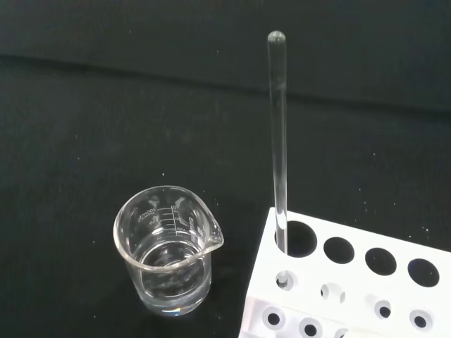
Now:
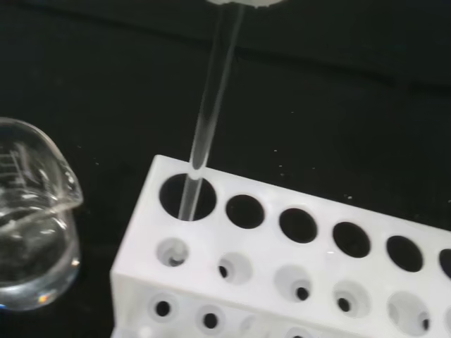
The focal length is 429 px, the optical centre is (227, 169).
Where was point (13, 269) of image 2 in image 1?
[177, 287]
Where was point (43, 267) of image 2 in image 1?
[194, 286]
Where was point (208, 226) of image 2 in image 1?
[311, 260]
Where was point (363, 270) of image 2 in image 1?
[433, 297]
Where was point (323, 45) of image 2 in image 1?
[402, 89]
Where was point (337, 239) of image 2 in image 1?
[411, 272]
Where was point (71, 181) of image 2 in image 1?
[215, 227]
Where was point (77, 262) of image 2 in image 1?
[210, 281]
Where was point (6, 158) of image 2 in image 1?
[167, 210]
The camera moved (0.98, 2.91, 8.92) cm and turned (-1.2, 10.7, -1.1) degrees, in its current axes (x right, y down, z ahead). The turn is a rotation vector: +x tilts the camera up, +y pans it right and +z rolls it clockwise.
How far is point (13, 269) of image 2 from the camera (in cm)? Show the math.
In image 1: (177, 287)
Lens distortion: small
Corrected for the turn = (177, 287) rotated by (1.2, -10.7, 1.1) degrees = (91, 280)
Disparity in x = 91 - 13 = 78 px
Pixels from centre = 91 - 227 = -136 px
Depth = (focal length * move right - pixels from centre * move ahead) / disparity = (429 * 0.98 - (-136) * 8.92) / 78 = (420.42 - (-1213.12)) / 78 = 1633.54 / 78 = 20.9 cm
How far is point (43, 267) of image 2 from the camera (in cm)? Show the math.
In image 1: (194, 286)
Lens distortion: small
Corrected for the turn = (194, 286) rotated by (1.2, -10.7, 1.1) degrees = (109, 279)
Disparity in x = 109 - 43 = 66 px
Pixels from centre = 109 - 227 = -118 px
Depth = (focal length * move right - pixels from centre * move ahead) / disparity = (429 * 0.98 - (-118) * 8.92) / 66 = (420.42 - (-1052.56)) / 66 = 1472.98 / 66 = 22.3 cm
